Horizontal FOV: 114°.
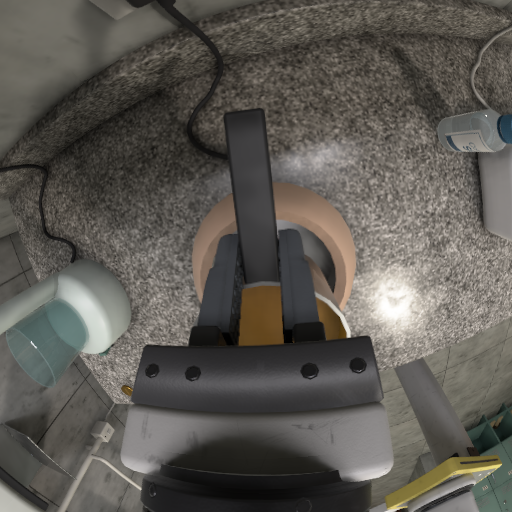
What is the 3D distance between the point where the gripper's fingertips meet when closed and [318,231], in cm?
8.9

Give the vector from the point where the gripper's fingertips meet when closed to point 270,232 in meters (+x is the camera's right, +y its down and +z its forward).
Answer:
(0.004, -0.004, -0.016)

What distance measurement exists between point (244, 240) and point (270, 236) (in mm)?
12

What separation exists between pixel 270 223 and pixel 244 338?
0.082 m

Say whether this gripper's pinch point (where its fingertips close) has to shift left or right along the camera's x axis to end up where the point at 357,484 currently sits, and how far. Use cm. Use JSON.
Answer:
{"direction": "right", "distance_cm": 2.0}

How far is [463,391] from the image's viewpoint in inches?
57.24

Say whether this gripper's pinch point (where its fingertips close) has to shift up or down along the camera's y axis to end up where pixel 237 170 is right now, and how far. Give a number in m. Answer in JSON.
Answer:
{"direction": "up", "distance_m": 0.030}

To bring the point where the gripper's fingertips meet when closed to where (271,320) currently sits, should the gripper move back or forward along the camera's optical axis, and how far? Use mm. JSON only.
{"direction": "forward", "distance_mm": 22}

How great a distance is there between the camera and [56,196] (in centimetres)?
30.2

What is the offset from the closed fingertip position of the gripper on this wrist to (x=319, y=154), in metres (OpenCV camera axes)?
(0.068, -0.106, 0.134)

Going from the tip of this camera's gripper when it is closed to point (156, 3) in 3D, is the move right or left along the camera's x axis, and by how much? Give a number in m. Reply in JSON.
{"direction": "left", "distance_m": 0.076}

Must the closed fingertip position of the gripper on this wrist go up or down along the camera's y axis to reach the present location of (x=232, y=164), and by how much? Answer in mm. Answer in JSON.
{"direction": "up", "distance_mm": 33}

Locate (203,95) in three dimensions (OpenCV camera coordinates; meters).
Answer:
(-0.060, -0.182, 0.250)

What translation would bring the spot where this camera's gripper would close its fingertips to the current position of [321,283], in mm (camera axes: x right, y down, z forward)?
(35, 22, 12)

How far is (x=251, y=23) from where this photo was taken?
16.1 cm

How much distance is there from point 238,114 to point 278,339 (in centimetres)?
12.9

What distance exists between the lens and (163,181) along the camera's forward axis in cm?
28.7

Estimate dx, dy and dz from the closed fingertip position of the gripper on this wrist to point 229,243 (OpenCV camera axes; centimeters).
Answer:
(-1.5, 0.0, -1.1)

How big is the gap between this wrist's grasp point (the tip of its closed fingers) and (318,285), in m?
0.038

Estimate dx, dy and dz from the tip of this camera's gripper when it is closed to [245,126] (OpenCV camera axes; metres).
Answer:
(-0.007, -0.049, -0.031)
